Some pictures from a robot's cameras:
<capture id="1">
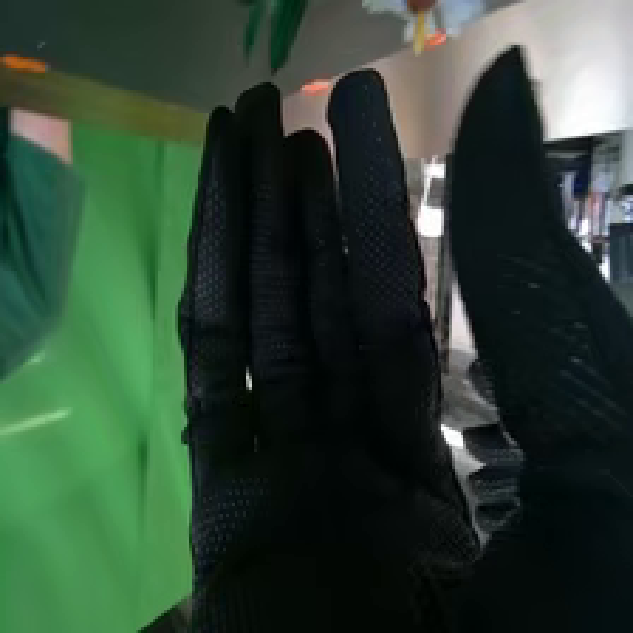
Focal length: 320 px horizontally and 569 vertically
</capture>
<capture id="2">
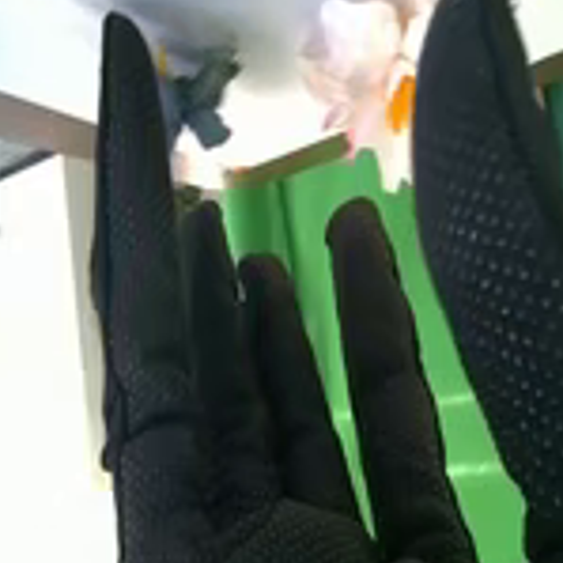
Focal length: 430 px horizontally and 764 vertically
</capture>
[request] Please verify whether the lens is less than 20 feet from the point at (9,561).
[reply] yes
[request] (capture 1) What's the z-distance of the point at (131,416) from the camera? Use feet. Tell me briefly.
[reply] Roughly 4.1 feet from the viewpoint.
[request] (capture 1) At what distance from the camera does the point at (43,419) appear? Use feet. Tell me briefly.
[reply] Around 3.5 feet.
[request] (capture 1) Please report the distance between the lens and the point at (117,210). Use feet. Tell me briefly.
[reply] The camera is 3.8 feet from the point at (117,210).
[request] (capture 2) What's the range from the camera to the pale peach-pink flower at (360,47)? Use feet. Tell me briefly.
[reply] The depth is 0.5 feet.
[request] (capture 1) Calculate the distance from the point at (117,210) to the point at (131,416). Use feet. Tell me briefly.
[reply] It's about 1.5 feet.
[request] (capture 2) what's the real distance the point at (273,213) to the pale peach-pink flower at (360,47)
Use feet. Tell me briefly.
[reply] Estimated: 4.3 feet.
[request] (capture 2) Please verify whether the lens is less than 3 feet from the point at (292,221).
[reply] no
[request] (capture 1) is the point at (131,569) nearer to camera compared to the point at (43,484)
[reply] no
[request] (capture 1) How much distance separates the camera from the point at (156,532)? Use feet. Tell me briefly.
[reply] Somewhere near 4.5 feet.
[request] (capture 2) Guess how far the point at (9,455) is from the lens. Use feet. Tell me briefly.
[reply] 11.6 feet from the camera.
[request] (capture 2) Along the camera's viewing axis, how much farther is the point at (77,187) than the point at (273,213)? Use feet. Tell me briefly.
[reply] Looks like 6.2 feet.
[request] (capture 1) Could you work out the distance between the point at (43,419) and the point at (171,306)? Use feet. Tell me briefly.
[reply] The distance is about 1.5 feet.
